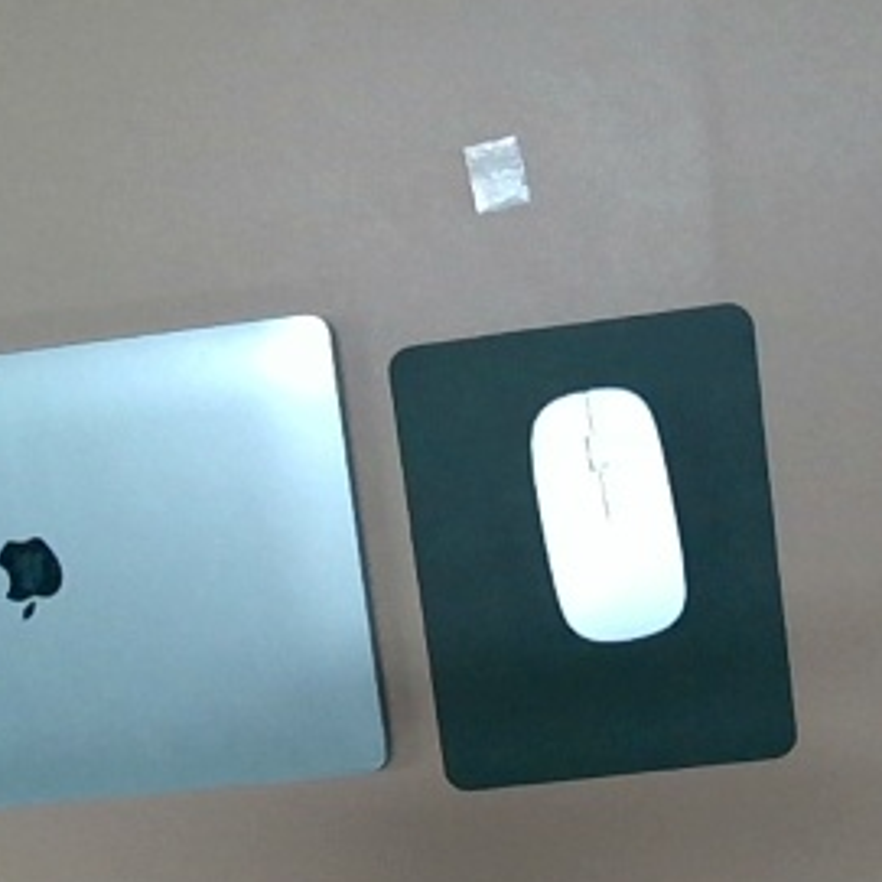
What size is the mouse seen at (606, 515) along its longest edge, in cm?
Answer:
~11.4cm
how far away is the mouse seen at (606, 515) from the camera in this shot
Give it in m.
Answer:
~0.573m
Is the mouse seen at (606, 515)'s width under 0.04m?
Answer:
No
